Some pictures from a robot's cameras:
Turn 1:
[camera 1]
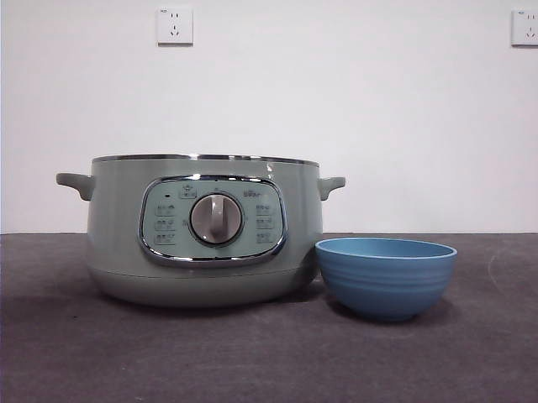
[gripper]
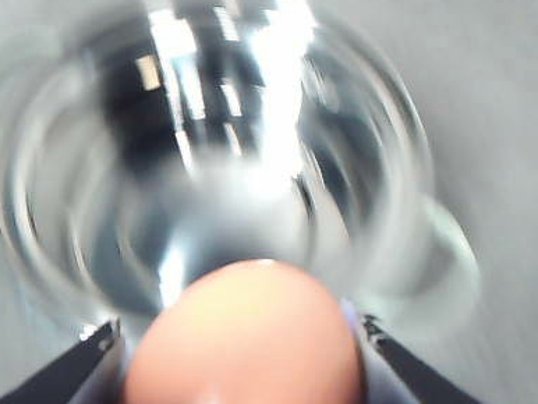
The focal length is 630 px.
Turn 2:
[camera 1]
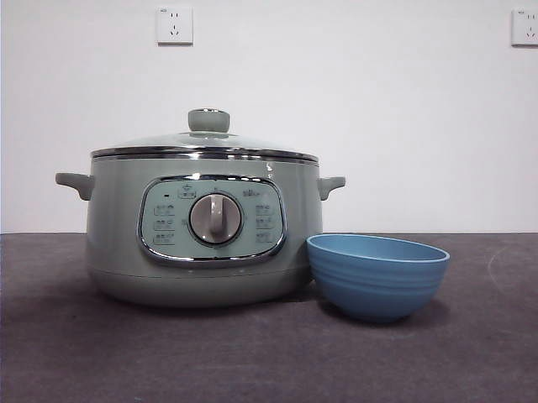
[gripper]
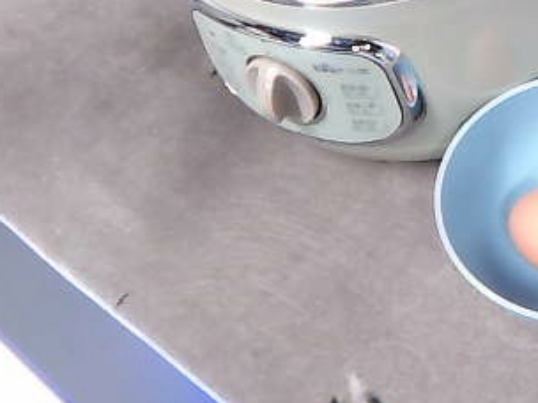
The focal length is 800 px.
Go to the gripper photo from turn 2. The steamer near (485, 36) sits 34cm from the camera.
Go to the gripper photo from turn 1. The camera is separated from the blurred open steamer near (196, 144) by 44cm.
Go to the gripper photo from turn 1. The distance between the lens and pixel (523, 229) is 47cm.
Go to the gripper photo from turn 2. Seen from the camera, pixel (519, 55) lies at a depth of 35cm.
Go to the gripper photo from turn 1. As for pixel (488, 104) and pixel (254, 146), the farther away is pixel (488, 104).
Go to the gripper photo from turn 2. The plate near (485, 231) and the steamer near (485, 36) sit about 9cm from each other.
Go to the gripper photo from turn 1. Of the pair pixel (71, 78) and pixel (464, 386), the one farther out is pixel (464, 386).
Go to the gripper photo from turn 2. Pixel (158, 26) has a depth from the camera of 56cm.
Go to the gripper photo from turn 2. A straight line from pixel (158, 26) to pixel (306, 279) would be 23cm long.
